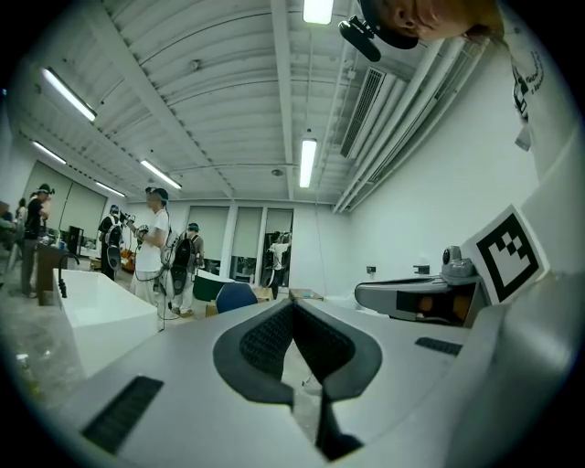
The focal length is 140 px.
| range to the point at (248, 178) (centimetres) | 306.0 |
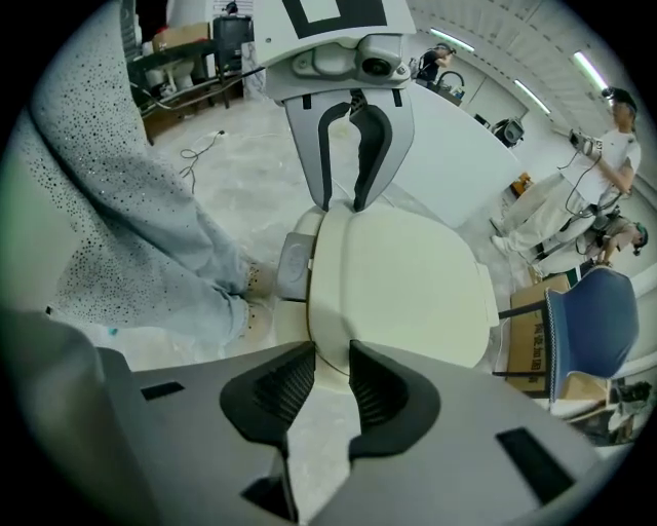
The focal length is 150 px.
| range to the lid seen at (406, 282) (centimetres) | 15.1 |
